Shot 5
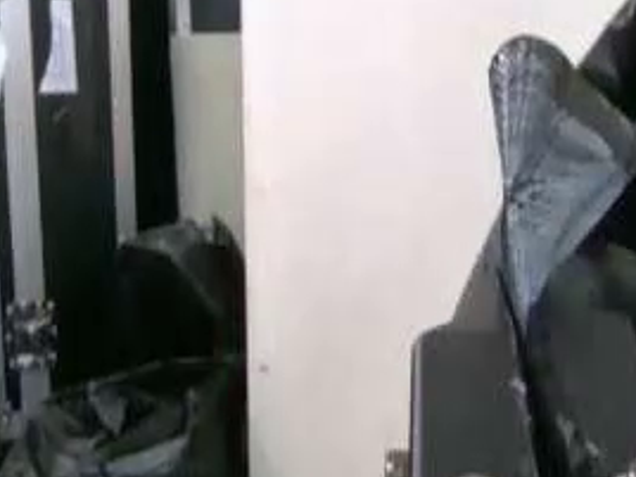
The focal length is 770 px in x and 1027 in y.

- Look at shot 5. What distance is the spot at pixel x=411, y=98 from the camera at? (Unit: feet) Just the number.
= 2.3
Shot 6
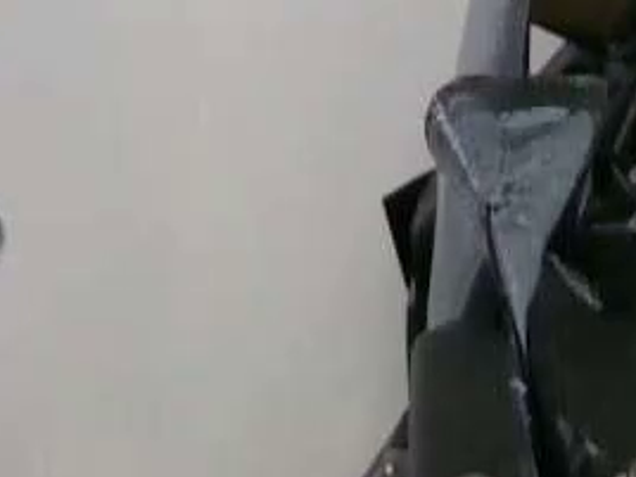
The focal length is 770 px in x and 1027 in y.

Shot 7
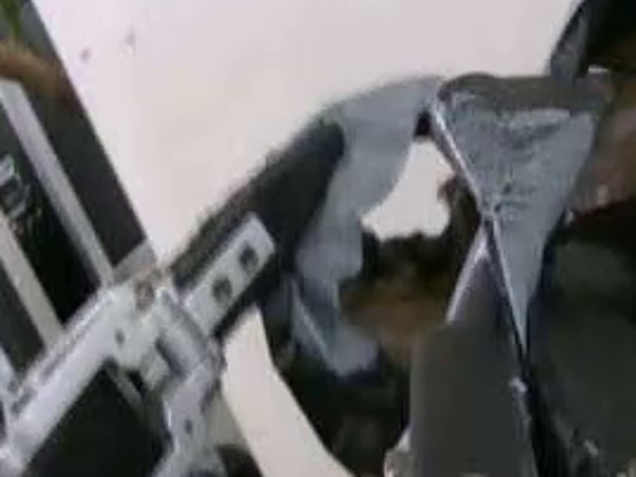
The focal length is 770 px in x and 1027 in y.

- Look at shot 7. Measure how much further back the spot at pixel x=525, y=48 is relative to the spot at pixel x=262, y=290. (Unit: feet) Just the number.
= 1.0
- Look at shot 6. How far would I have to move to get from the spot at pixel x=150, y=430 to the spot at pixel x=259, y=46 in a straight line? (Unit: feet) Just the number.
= 0.7
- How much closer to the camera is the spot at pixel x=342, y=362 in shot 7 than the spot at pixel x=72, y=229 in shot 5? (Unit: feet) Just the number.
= 3.3
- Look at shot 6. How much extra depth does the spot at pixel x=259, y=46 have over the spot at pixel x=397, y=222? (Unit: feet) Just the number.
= 0.2
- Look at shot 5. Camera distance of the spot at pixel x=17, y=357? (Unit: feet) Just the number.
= 4.1
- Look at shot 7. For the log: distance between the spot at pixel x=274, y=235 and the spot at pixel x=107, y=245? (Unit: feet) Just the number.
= 4.4
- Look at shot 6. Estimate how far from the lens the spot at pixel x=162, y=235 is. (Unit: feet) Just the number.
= 1.6
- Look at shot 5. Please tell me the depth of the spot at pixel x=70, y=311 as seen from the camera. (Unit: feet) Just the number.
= 4.2
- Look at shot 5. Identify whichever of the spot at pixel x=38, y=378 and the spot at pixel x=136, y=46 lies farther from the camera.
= spot at pixel x=136, y=46
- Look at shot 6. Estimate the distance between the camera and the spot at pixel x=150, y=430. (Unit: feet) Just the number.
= 1.7
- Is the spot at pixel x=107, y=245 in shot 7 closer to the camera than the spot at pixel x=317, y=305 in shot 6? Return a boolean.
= False
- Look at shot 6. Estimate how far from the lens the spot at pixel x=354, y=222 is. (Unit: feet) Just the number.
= 1.4
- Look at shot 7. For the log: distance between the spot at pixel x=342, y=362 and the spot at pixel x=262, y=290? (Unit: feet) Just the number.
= 0.1
